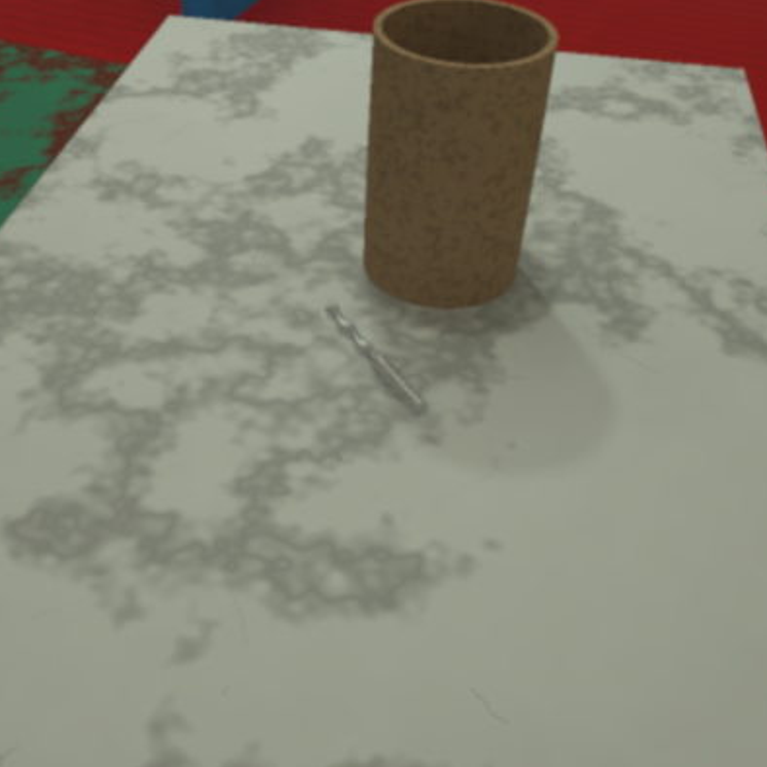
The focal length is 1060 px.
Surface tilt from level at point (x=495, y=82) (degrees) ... 90 degrees
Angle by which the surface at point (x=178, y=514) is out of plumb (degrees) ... 90 degrees
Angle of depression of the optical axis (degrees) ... 40 degrees
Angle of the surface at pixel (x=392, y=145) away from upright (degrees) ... 0 degrees
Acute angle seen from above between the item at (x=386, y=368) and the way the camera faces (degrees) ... 33 degrees
